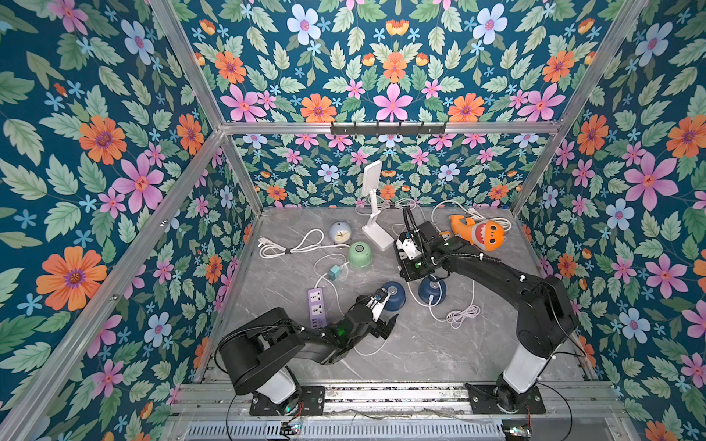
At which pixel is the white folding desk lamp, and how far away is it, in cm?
(371, 174), 86.7 cm
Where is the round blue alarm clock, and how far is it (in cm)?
(340, 232), 104.1 cm
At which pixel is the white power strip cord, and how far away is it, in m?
(473, 213), 1.179 m
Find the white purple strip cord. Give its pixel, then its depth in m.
(313, 240), 1.116 m
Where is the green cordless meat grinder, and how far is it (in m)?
(360, 253), 0.944 m
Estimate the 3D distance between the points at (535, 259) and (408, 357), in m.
0.69
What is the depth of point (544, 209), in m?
1.07
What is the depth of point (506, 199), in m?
1.23
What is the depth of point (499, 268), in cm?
55.2
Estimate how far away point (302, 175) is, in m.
1.12
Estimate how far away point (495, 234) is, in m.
1.02
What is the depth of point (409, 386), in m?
0.79
